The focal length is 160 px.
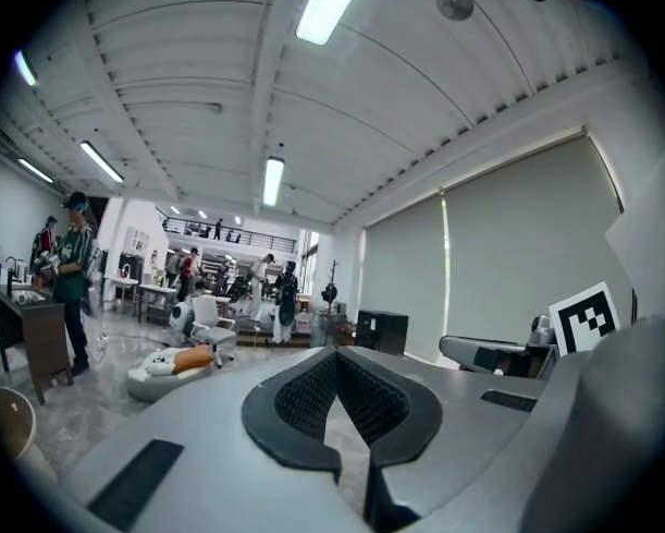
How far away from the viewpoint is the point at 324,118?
51.06 inches

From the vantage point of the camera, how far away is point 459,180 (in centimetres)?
142.1

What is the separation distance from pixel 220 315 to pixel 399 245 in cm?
340.5

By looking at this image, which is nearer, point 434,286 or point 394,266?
point 434,286

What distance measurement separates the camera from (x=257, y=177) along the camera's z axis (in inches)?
82.10

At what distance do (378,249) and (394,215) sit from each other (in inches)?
25.00

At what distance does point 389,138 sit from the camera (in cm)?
146.5

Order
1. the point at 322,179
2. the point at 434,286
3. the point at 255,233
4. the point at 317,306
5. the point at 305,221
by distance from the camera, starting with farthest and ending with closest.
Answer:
the point at 255,233 → the point at 317,306 → the point at 305,221 → the point at 322,179 → the point at 434,286

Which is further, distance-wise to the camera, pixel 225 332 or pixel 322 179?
pixel 322 179

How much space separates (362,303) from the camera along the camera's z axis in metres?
2.971

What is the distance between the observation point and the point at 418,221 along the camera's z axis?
2.030 meters

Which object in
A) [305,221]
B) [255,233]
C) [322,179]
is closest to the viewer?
[322,179]

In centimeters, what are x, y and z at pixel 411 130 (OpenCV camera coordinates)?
(81.3, -139.3, 129.5)

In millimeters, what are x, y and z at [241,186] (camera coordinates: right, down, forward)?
(-1640, -1425, 2558)

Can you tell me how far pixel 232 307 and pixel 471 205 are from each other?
5.089m

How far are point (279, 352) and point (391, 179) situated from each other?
3336 millimetres

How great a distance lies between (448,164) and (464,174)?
0.703 feet

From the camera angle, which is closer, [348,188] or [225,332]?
[225,332]

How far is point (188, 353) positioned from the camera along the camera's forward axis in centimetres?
113.3

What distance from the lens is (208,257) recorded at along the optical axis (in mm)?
4661

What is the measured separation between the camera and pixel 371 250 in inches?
116.90

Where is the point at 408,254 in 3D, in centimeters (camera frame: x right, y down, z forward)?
(104.8, -16.4, 214.2)

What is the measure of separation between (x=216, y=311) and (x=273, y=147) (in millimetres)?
2419
